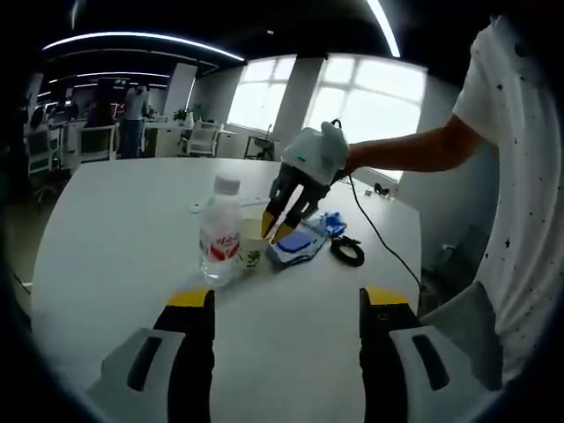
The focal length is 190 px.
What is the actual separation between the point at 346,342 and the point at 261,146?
3.286 metres

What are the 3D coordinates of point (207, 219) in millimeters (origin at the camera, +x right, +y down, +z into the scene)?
(-105, 14, 229)

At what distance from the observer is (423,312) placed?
1.268m

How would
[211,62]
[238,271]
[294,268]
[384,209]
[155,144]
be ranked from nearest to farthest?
[238,271] → [294,268] → [384,209] → [155,144] → [211,62]

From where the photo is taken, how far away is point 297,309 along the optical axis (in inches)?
10.85

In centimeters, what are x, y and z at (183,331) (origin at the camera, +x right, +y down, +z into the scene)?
(-4.4, 5.2, 5.7)

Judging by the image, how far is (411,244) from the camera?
0.687 meters

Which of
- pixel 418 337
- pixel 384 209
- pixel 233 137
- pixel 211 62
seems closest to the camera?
pixel 418 337

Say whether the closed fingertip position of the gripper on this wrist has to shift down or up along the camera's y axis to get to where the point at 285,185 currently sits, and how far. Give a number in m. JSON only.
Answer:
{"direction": "up", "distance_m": 0.088}

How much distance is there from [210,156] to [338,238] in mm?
2945

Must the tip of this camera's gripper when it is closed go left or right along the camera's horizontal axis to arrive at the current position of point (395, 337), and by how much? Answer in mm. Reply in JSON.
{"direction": "right", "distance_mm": 48}

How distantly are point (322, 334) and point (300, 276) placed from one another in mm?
136

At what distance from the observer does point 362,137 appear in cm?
235.8

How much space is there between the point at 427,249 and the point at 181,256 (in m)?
2.603

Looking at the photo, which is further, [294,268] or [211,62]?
[211,62]

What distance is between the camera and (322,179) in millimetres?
239

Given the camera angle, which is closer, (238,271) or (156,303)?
(156,303)

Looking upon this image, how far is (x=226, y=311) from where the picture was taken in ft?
0.767

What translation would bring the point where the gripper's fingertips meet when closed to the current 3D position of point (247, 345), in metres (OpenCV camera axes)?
(-0.050, 0.129, 0.068)

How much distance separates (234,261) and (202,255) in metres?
0.053

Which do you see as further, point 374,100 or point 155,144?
point 155,144

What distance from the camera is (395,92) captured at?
6.201 ft

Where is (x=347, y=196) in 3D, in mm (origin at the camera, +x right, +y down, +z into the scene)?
(372, -76, 1099)

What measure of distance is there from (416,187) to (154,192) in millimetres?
2512

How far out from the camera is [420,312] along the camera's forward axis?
1265mm

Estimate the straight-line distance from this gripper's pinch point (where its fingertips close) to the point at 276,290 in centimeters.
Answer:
20.3

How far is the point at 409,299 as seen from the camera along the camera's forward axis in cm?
35.1
